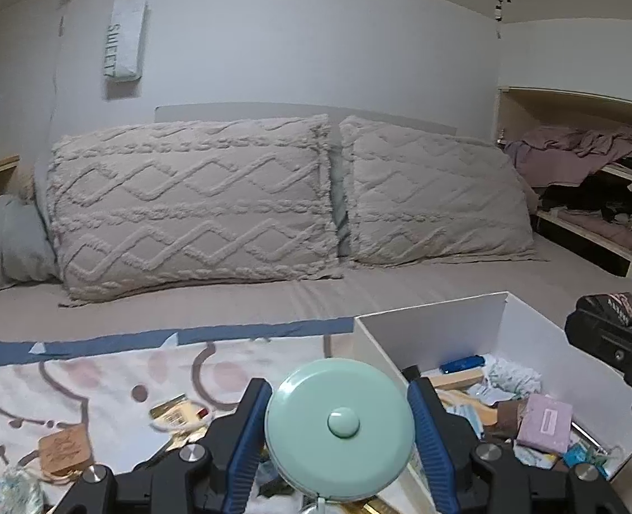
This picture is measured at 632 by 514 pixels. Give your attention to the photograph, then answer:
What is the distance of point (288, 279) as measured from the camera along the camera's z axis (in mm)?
774

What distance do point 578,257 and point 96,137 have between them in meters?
1.491

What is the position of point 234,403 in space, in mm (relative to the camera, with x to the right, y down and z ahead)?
(-102, 176, 385)

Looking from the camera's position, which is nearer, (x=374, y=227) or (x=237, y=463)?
(x=237, y=463)

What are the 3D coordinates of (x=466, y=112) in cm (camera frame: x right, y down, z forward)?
(62.7, -63.9, 128.7)

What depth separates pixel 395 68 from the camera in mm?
1146

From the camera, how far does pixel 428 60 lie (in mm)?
1159

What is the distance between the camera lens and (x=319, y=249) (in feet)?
2.629

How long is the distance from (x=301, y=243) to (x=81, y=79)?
3.161 ft

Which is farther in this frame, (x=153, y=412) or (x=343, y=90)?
(x=343, y=90)

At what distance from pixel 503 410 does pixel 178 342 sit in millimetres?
450

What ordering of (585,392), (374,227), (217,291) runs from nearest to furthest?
1. (585,392)
2. (217,291)
3. (374,227)

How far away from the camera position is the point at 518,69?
112.9 cm

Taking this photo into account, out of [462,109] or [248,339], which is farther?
[462,109]

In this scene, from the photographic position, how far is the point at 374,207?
2.664ft

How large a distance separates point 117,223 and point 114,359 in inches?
13.15

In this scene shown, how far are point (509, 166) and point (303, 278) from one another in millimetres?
810

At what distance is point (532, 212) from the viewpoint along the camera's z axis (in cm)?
116.8

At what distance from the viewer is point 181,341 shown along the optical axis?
47.7 cm

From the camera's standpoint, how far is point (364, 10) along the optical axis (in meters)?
1.024

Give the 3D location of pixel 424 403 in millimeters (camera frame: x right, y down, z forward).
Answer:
(32, 43, 92)

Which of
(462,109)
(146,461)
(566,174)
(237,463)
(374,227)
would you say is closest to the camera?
(237,463)

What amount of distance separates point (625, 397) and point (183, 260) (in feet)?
2.575
